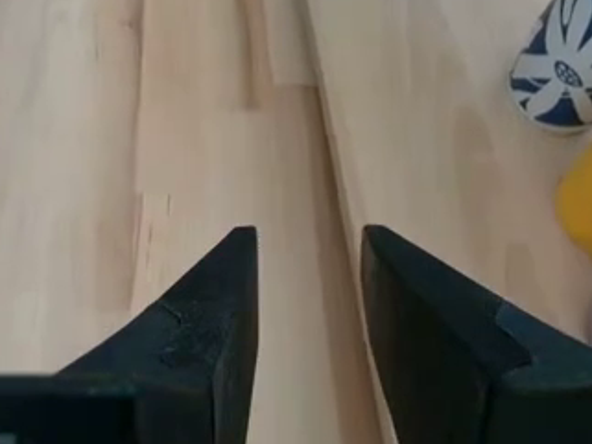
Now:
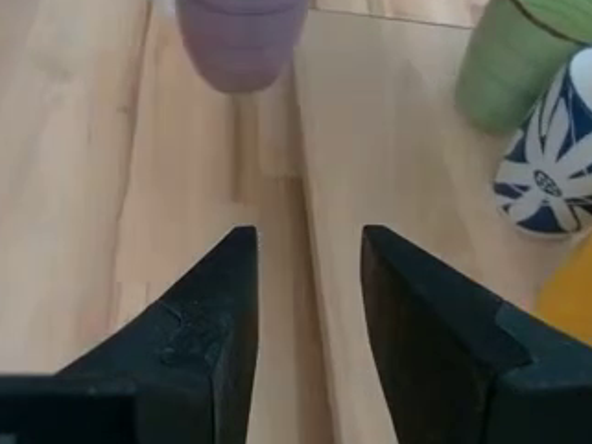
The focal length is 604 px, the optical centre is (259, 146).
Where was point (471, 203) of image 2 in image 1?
[488, 101]
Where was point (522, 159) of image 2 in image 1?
[542, 51]
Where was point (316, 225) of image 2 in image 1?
[334, 127]
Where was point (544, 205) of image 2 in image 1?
[564, 97]
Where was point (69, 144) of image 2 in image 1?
[76, 60]
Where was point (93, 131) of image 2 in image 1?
[100, 46]
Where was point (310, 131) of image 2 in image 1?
[323, 35]
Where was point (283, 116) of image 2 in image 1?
[292, 24]
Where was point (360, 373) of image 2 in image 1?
hidden
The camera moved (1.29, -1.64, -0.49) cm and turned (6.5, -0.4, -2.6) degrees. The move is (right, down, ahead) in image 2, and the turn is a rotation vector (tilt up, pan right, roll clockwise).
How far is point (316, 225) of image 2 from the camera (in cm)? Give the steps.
Same point in image 1: (334, 127)
Lens distortion: small
Corrected for the turn = (334, 127) rotated by (-6.5, 0.4, 2.6) degrees = (338, 199)
Shift in y = 199 − 225 = -26 px
Pixels from centre = 199 − 146 = 53 px
Depth = (focal length × move down − pixels from centre × move ahead) ÷ shift = (604 × (-1.64) − 53 × (-0.49)) ÷ (-26) = (-990.56 − (-25.97)) ÷ (-26) = -964.59 ÷ (-26) = 37.1 cm
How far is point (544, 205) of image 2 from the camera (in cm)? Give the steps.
Same point in image 1: (564, 97)
Lens distortion: small
Corrected for the turn = (564, 97) rotated by (-6.5, 0.4, 2.6) degrees = (569, 180)
Shift in x = 569 − 544 = 25 px
Pixels from centre = 569 − 259 = 310 px
Depth = (focal length × move right − pixels from centre × move ahead) ÷ shift = (604 × 1.29 − 310 × (-0.49)) ÷ 25 = (779.16 − (-151.9)) ÷ 25 = 931.06 ÷ 25 = 37.2 cm
